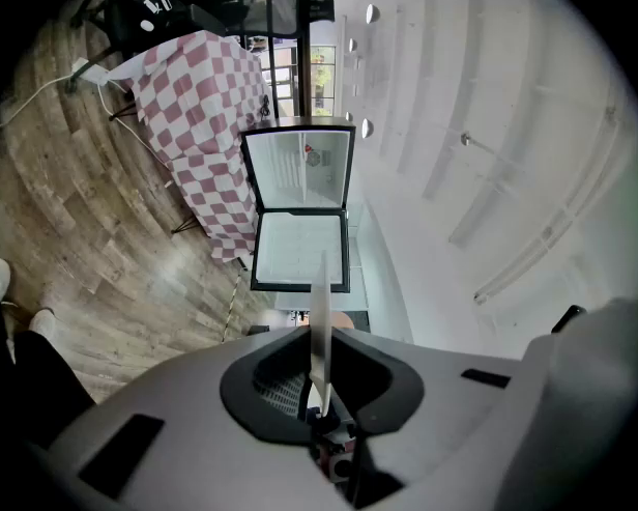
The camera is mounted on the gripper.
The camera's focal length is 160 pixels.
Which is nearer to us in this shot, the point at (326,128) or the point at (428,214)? the point at (326,128)
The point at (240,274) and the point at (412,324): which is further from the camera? the point at (240,274)
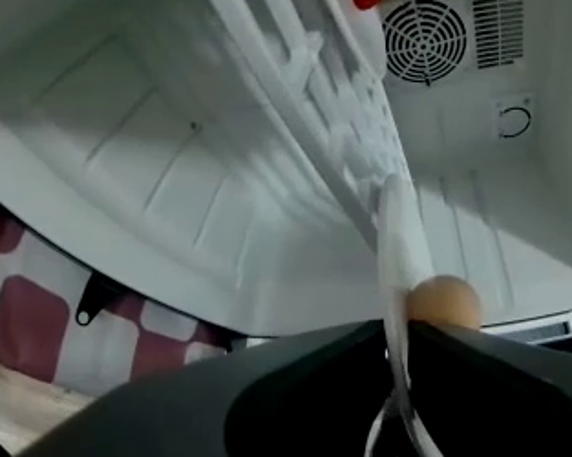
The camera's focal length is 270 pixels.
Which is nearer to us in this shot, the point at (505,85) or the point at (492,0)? the point at (492,0)
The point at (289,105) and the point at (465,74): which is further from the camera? the point at (465,74)
